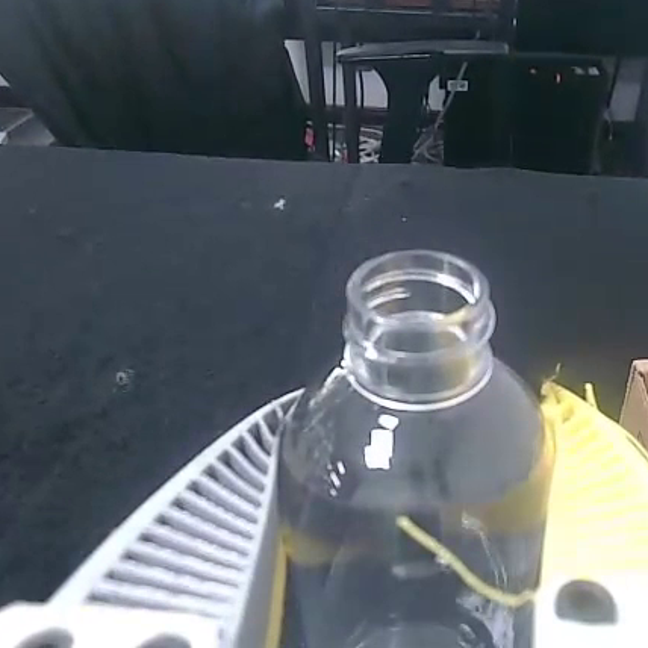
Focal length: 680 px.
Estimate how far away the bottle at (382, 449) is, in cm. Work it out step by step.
True size: about 4.1 cm
Opposite edges: (282, 449), (551, 449)
Apparent size = 551 - 282 = 269 px
Distance = focal length * true size / apparent size = 680 * 4.1 / 269 = 10.4 cm
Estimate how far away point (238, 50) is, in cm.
85.4
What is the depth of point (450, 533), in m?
0.093
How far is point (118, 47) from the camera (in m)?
0.720
